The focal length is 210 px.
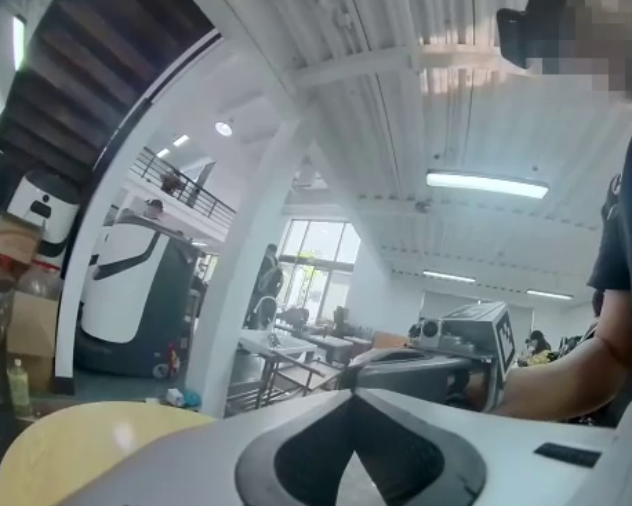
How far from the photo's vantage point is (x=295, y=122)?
172.8cm

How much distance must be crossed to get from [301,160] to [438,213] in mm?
1956

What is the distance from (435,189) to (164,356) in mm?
3140

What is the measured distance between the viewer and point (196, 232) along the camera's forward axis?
6376mm

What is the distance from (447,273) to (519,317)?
2756 mm

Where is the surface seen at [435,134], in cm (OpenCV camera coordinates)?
(104.6, -114.3, 163.7)

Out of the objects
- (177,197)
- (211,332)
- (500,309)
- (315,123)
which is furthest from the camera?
(177,197)

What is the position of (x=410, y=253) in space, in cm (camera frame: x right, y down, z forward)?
(206.3, -3.7, 428.9)

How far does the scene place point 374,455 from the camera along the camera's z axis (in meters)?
0.067

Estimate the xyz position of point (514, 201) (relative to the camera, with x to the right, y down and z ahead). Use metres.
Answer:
(2.292, -0.707, 1.813)

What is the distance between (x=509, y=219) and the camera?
6.829 feet

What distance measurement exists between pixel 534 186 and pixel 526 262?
262.1 cm

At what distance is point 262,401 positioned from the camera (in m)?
1.225

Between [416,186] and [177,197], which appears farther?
[177,197]

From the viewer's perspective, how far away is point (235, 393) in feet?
5.024

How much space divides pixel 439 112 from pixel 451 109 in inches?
4.22

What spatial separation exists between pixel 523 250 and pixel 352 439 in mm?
4157

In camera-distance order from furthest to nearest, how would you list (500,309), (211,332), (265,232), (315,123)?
1. (315,123)
2. (265,232)
3. (211,332)
4. (500,309)

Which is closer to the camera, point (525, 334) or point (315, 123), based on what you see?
point (315, 123)

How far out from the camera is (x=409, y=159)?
2047 millimetres

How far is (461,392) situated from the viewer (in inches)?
5.04

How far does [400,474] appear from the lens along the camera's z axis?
1.98 inches

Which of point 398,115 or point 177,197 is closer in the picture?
point 398,115
